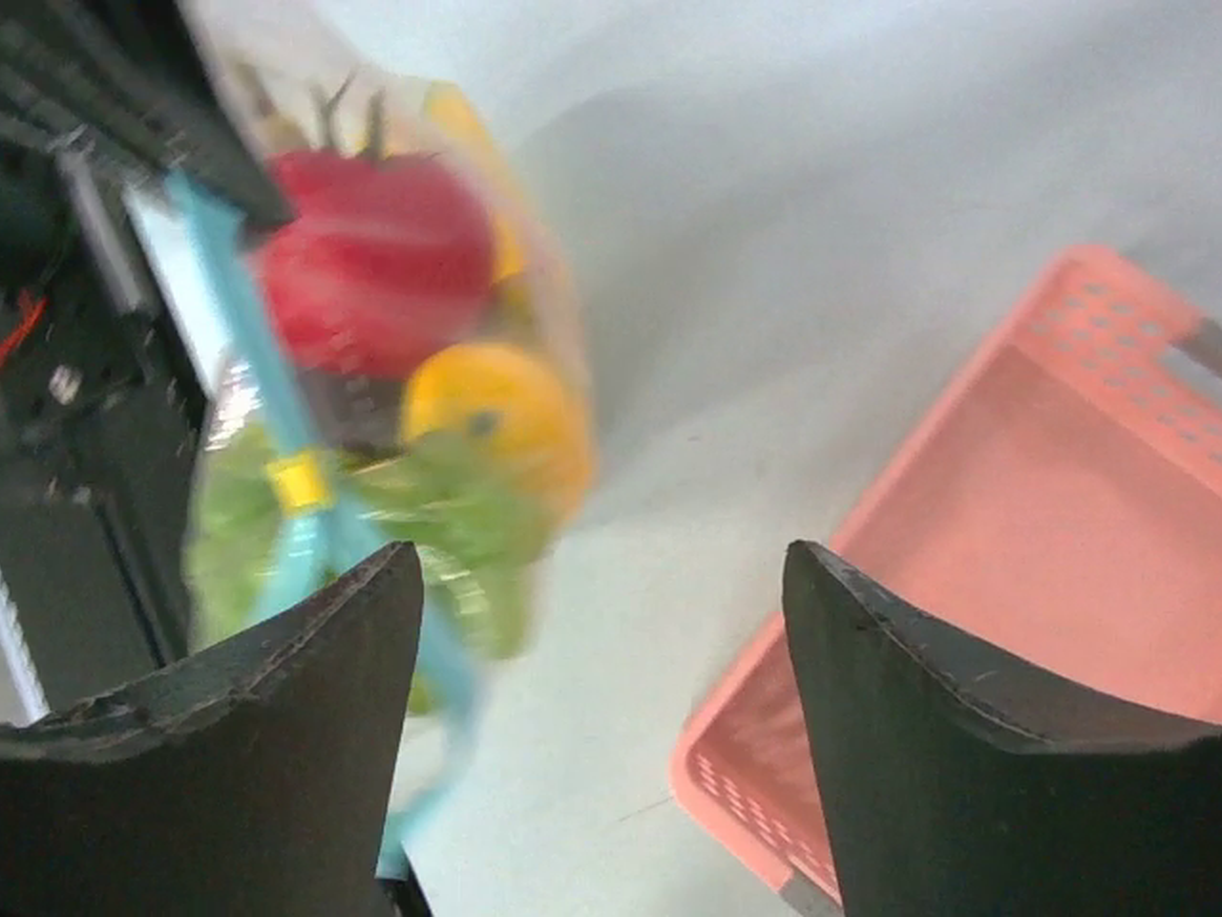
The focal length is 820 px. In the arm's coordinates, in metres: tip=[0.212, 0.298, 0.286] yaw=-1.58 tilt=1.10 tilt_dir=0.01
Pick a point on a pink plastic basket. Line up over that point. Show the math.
Pink plastic basket: pixel (1137, 511)
Where the gripper would land: (625, 609)
Error right in the image ≈ 0.260 m
Error up in the image ≈ 0.048 m
Image right, in the arm's axes = (cos(yaw), sin(yaw)) = (cos(-1.58), sin(-1.58)) = (-0.009, -1.000)
Image up, in the arm's axes = (-sin(yaw), cos(yaw)) = (1.000, -0.009)
Move = error right × image right + error up × image up = 0.260 × (-0.009, -1.000) + 0.048 × (1.000, -0.009) = (0.046, -0.260) m
New position = tip + move = (0.212, 0.298) + (0.046, -0.260) = (0.258, 0.038) m
Distance to move = √(0.046² + (-0.260)²) = 0.264 m
Lined up already (within 0.02 m)? 0.264 ≥ 0.02, so no
